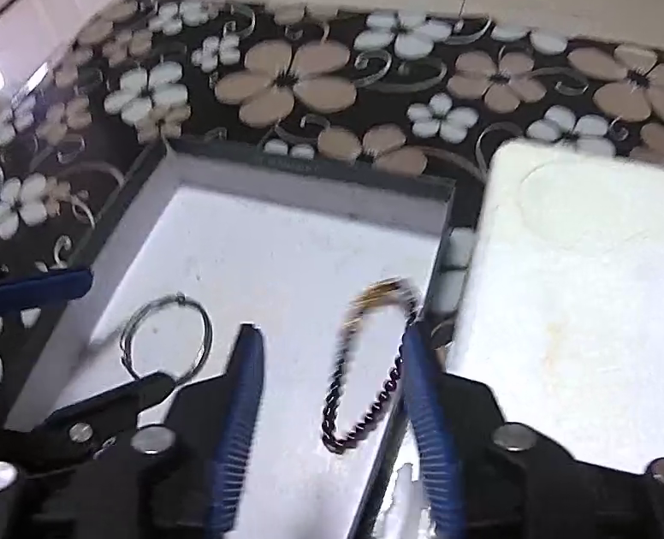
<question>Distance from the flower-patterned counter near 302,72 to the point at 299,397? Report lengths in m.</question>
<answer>~0.235 m</answer>
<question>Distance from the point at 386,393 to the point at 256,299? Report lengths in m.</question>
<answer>~0.080 m</answer>
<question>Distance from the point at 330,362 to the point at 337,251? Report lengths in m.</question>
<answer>~0.060 m</answer>
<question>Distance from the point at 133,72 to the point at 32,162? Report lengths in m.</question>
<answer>~0.114 m</answer>
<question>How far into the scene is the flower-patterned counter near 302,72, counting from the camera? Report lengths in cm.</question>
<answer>~35.7 cm</answer>
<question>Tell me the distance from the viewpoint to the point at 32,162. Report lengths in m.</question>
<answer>~0.346 m</answer>
